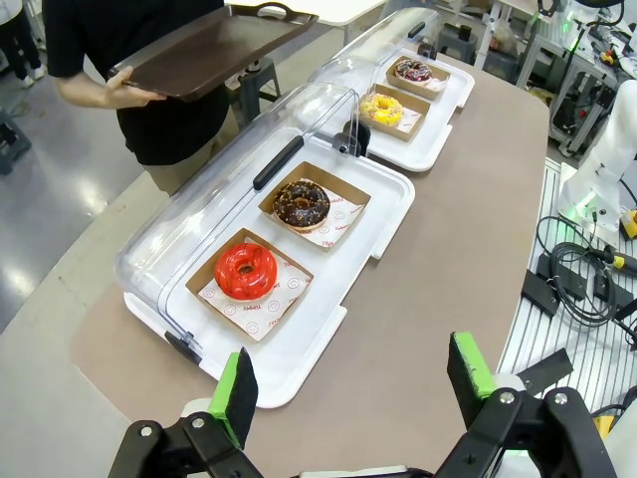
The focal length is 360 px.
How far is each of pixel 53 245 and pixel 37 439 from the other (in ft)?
3.304

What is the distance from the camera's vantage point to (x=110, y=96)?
0.574 meters

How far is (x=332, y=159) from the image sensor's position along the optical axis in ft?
2.155

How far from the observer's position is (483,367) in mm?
107

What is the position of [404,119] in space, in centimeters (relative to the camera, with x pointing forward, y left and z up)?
(75.0, -19.4, 27.5)

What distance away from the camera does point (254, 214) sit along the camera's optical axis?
601 millimetres

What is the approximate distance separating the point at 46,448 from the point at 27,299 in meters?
0.760

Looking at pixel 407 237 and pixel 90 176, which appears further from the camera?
pixel 90 176

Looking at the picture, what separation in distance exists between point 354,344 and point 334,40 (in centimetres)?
271.2

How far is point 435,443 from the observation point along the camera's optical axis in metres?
0.425

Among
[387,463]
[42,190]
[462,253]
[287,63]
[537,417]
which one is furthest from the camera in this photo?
[287,63]

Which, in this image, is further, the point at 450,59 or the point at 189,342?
the point at 450,59

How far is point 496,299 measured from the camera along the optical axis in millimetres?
542

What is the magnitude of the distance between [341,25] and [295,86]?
1.123 meters

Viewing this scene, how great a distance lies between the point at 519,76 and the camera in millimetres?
2015

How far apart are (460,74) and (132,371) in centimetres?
101.0

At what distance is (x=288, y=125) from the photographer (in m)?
0.453

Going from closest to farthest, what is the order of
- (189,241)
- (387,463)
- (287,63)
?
(189,241), (387,463), (287,63)

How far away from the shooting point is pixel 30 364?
1.233m

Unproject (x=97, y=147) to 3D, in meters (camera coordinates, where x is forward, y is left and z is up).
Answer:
(1.941, 1.394, 0.607)

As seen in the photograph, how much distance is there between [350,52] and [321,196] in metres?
0.271

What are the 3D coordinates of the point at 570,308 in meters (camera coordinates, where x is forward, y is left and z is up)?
(0.657, -0.567, -0.144)

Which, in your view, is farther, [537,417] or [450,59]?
[450,59]
